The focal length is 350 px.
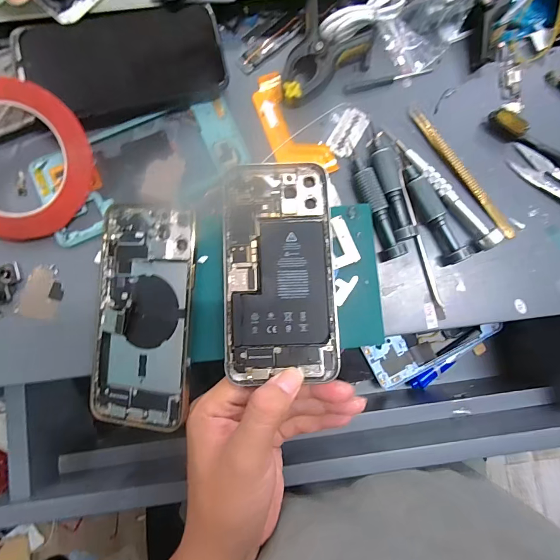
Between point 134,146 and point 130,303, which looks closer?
point 130,303

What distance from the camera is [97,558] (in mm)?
917

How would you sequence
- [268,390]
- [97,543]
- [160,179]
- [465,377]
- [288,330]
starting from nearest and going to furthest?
[268,390], [288,330], [160,179], [465,377], [97,543]

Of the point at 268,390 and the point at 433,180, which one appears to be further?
the point at 433,180

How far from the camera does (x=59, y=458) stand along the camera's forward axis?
349 millimetres

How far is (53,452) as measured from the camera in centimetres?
34.4

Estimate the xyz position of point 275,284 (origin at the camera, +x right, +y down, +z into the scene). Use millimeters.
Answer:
(-3, 3, 250)

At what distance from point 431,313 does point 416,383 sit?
0.576 feet

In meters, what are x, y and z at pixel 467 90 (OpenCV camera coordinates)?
(0.158, -0.160, 0.297)

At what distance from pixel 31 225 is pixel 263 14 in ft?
0.830

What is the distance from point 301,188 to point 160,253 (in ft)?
0.378

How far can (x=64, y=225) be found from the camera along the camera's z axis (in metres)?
0.272

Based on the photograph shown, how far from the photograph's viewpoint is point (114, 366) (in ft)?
0.860

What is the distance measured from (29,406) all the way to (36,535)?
0.913 metres

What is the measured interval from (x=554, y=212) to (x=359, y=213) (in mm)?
163

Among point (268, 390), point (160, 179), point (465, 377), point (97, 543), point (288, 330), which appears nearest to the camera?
point (268, 390)

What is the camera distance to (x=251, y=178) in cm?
26.9

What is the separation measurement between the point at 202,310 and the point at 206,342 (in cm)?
2.4

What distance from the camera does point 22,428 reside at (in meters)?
0.309

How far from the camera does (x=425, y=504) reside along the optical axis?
0.879 ft

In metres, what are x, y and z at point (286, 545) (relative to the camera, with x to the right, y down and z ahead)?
(0.004, 0.184, 0.244)

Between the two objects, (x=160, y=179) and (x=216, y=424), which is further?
(x=160, y=179)

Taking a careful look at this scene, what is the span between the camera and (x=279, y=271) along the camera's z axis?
25.2 centimetres
